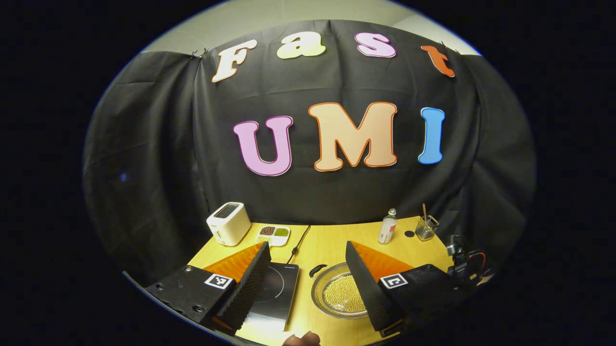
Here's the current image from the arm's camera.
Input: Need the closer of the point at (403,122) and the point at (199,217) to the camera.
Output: the point at (403,122)
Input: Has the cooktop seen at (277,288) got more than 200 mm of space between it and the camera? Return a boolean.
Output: true
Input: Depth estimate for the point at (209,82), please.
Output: approximately 544 mm
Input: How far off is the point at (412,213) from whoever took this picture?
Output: approximately 659 mm
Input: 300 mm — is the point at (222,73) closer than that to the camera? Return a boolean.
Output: false
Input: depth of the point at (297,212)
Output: approximately 737 mm
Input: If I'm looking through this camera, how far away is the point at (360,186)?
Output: approximately 641 mm
